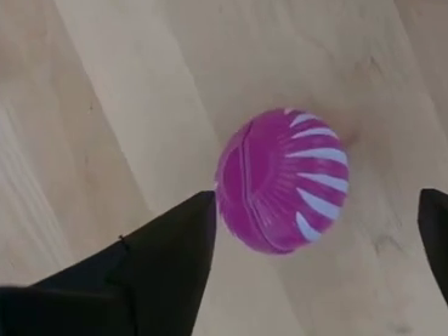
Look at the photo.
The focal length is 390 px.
> Lateral shift needed to align the end effector with the magenta fruit?
0.9 centimeters left
> gripper pushed 4.5 centimeters where it points... still short of the magenta fruit? Write 1 for yes and 0 for no.
0
